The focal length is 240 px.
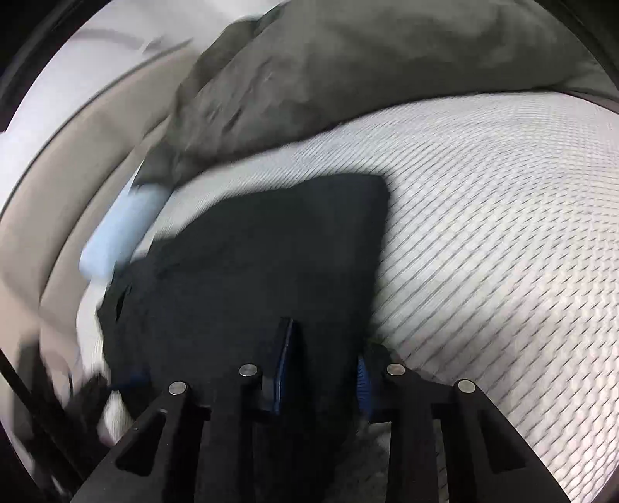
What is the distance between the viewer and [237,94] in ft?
1.262

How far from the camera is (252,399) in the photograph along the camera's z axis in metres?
0.067

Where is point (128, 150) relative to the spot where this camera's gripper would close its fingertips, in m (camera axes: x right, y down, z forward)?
(-0.926, -0.587, 0.656)

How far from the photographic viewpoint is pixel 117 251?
1.601ft

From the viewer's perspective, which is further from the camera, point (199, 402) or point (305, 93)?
point (305, 93)

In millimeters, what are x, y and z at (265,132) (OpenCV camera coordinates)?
(-101, -250, 399)

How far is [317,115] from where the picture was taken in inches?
13.69

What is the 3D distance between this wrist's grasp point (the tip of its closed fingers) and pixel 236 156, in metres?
0.472

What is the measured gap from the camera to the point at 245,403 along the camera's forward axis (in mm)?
64

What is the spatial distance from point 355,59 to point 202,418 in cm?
41.9

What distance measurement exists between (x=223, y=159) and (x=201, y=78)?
0.320 metres

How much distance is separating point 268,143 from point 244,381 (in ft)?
1.451

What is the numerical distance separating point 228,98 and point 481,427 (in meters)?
0.590

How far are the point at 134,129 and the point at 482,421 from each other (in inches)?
56.58

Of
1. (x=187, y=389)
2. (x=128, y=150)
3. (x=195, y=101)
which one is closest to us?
(x=187, y=389)

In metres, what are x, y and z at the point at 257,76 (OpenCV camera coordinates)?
(-0.118, -0.366, 0.348)

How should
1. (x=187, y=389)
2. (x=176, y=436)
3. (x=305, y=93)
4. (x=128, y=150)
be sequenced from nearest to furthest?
1. (x=176, y=436)
2. (x=187, y=389)
3. (x=305, y=93)
4. (x=128, y=150)

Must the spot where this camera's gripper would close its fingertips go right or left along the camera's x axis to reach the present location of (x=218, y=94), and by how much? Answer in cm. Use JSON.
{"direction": "left", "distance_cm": 23.2}

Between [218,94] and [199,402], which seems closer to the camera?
[199,402]

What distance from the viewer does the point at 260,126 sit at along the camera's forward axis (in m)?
0.393

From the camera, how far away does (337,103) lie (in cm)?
32.3

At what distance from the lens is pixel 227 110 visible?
40.8 cm

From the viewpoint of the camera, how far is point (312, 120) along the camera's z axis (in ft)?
1.166

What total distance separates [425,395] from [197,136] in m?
0.616

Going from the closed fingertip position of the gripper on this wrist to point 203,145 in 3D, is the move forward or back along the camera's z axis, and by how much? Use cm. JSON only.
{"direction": "forward", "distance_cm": 33.5}

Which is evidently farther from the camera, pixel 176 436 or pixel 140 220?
pixel 140 220

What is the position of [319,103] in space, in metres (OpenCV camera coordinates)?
(0.002, -0.266, 0.331)
